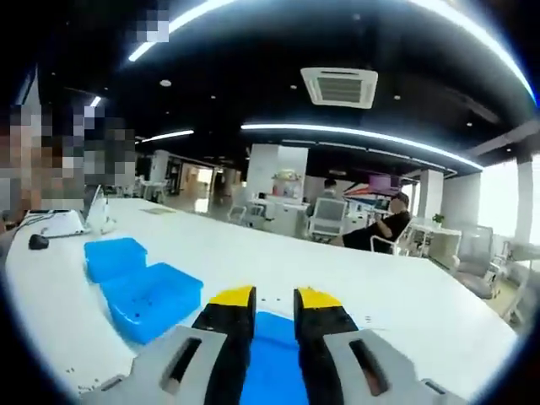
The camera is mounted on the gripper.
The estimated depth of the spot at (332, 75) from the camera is 152.3 centimetres.
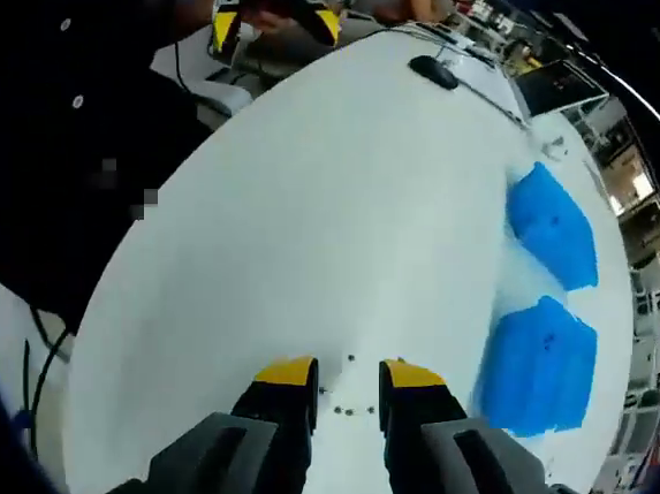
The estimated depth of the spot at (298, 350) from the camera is 15.2 centimetres.
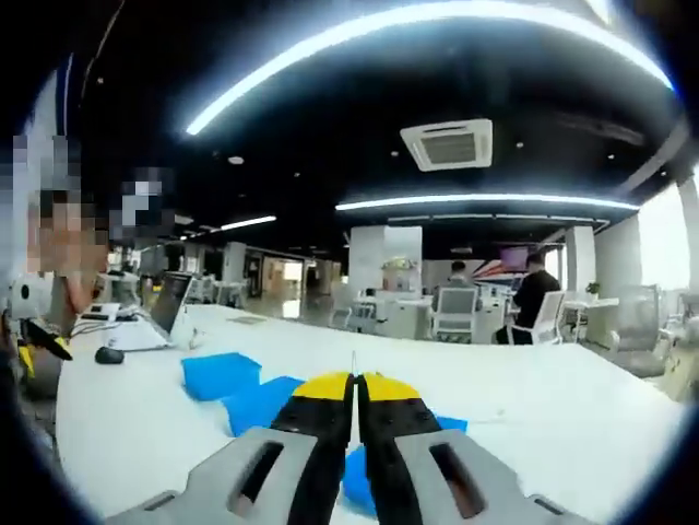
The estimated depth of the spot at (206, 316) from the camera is 111.3 centimetres.
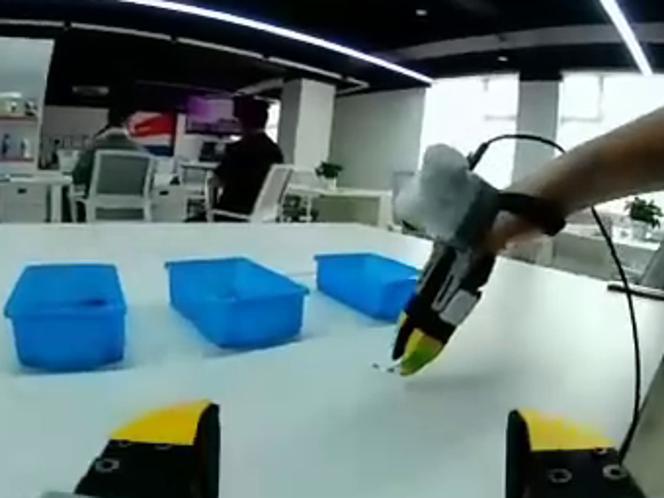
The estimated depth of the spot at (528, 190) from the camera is 33.6 centimetres.
